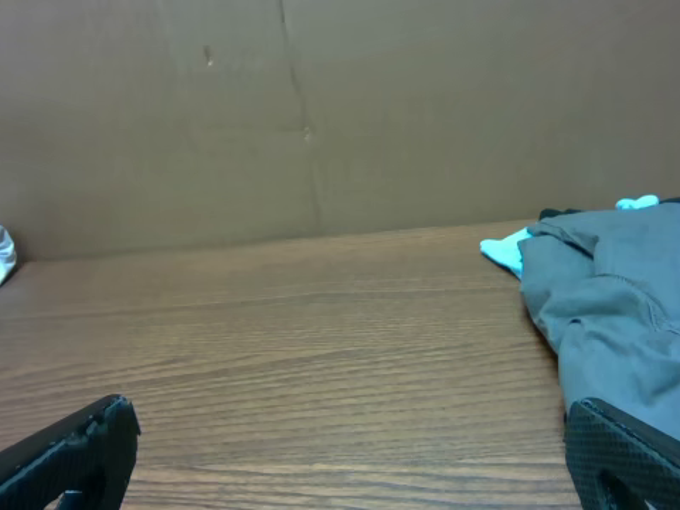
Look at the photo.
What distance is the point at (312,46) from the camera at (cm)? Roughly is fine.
55
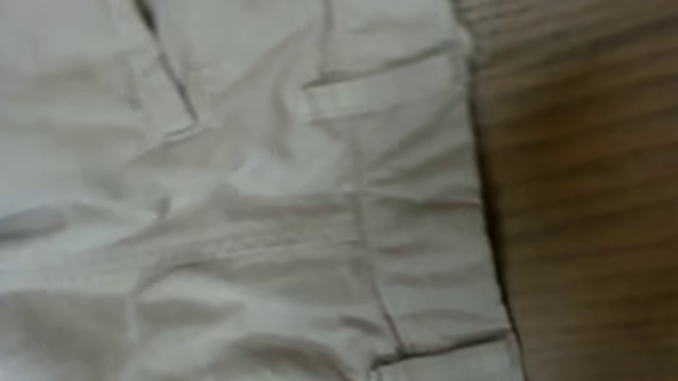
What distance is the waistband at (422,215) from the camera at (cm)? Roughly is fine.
24
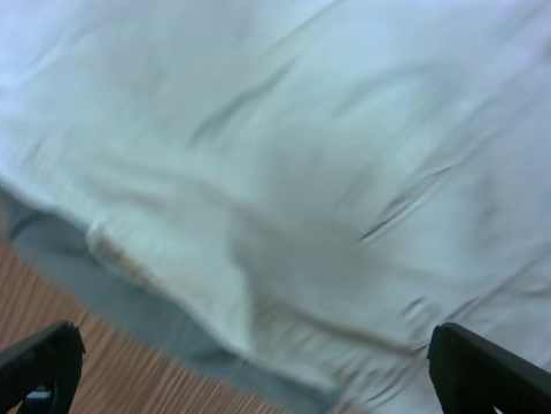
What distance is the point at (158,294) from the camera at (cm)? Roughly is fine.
21
